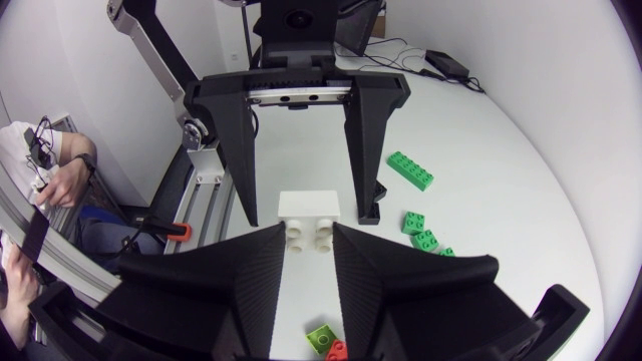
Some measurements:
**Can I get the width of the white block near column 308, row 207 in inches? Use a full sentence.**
The physical width of the white block near column 308, row 207 comes out to 1.1 inches.

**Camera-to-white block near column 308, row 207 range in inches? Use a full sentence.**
The white block near column 308, row 207 lies at roughly 4.6 inches from the camera.

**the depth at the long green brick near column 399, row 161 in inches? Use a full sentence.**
The long green brick near column 399, row 161 sits 16.4 inches from the camera.

